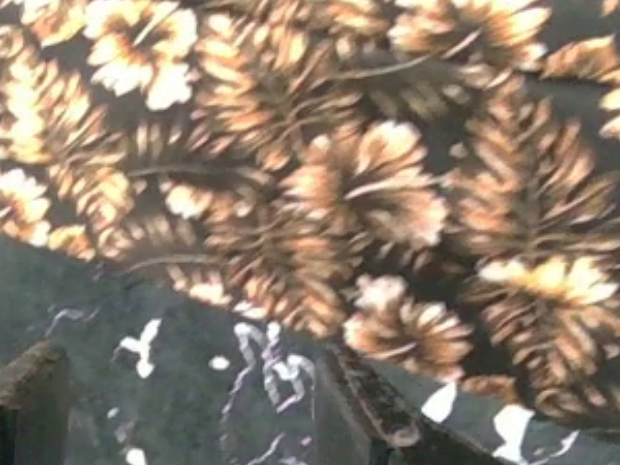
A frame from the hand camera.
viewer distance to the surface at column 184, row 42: 16 cm.
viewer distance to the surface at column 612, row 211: 15 cm.
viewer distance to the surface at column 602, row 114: 14 cm.
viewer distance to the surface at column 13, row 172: 19 cm.
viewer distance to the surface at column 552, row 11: 14 cm.
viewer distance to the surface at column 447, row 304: 16 cm.
